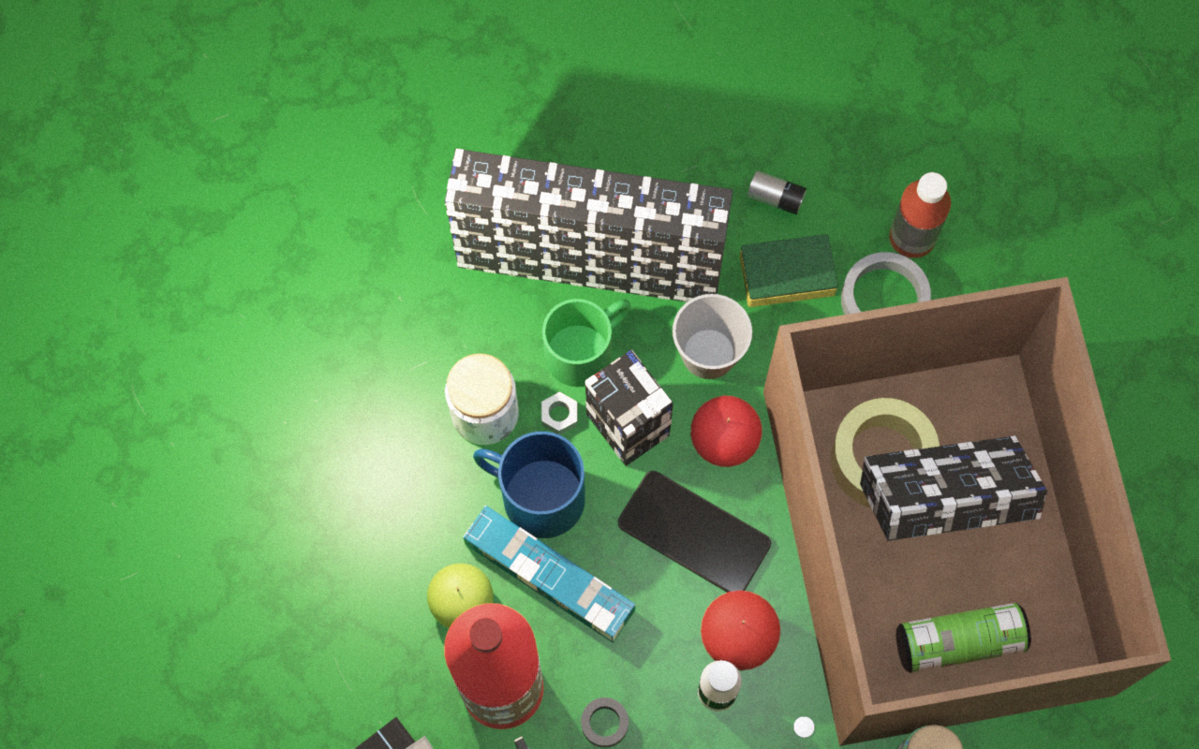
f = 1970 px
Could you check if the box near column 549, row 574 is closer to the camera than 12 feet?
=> yes
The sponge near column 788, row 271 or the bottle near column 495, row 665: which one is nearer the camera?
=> the bottle
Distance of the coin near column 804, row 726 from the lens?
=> 6.8 feet
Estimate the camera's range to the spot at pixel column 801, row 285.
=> 7.2 feet
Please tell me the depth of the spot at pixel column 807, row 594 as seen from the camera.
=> 7.0 feet
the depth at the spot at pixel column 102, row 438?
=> 7.2 feet
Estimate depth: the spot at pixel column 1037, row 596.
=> 7.0 feet
